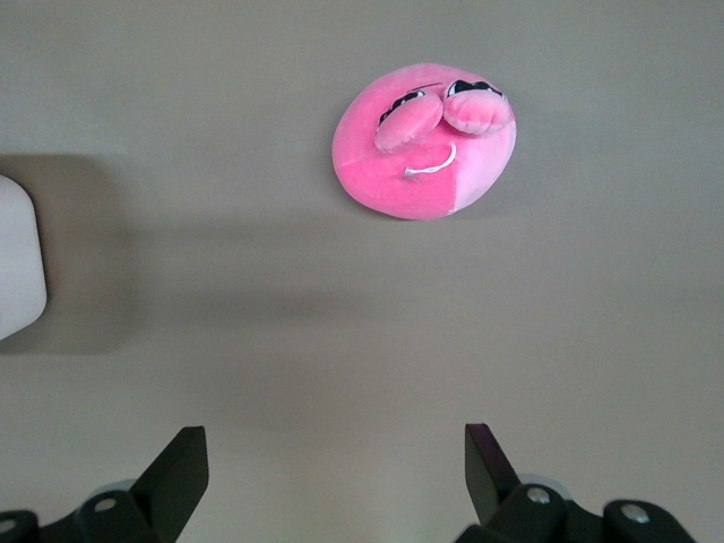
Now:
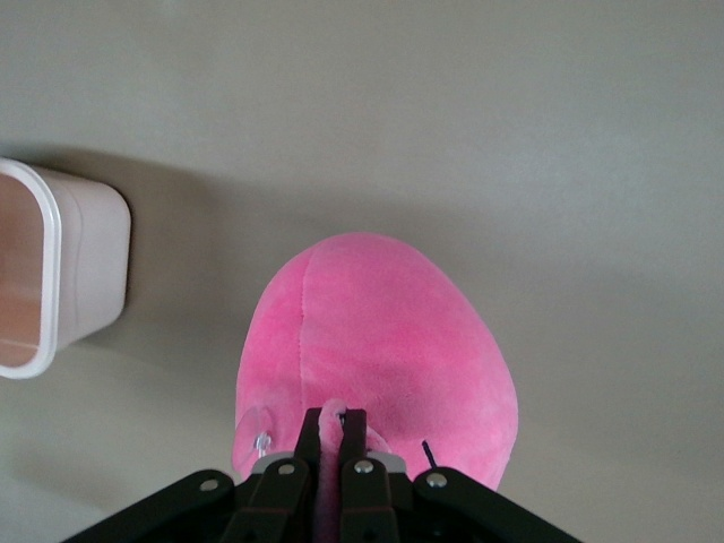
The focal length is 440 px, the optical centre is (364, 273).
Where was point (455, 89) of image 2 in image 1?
[331, 44]
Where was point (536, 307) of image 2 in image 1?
[437, 226]
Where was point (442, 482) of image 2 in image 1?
on the gripper
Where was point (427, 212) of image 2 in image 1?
[327, 159]
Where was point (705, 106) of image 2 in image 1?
[533, 33]
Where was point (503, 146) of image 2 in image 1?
hidden
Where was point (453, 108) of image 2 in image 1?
[332, 61]
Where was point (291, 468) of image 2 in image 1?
on the gripper
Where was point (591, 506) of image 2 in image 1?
[514, 388]
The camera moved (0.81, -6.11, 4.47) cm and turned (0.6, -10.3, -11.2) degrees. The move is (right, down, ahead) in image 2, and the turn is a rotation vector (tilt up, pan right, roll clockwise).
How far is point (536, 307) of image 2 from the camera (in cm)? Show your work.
Match in image 1: (437, 226)
Lens distortion: small
Without the rotation = (437, 226) rotated by (-0.6, 10.3, 11.2) degrees = (529, 252)
Disparity in y = 252 - 307 = -55 px
Pixels from centre = 252 - 273 = -21 px
Depth = (focal length * move down - pixels from centre * move ahead) / disparity = (440 * (-6.11) - (-21) * 4.47) / (-55) = (-2688.4 - (-93.87)) / (-55) = -2594.53 / (-55) = 47.2 cm
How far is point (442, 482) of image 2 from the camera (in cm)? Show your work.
Match in image 1: it moves with the camera, so can't triangulate
Depth: about 10.7 cm
